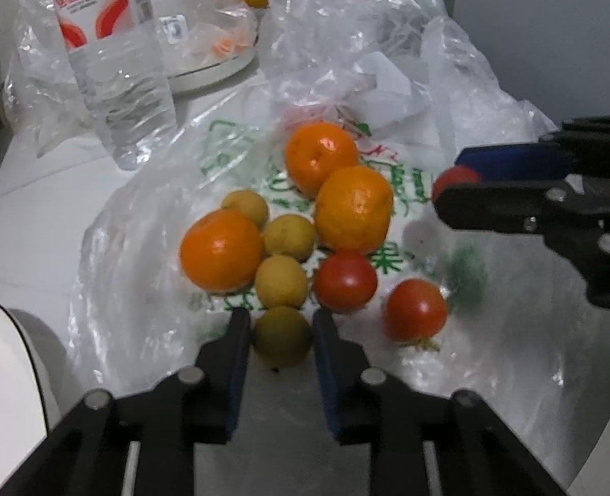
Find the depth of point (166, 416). approximately 5.9 cm
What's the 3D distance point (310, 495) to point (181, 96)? approximately 35.5 cm
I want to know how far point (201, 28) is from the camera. approximately 25.0 cm
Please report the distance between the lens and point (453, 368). approximately 12.9 cm
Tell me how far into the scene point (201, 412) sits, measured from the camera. approximately 6.7 cm
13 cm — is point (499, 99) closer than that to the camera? no
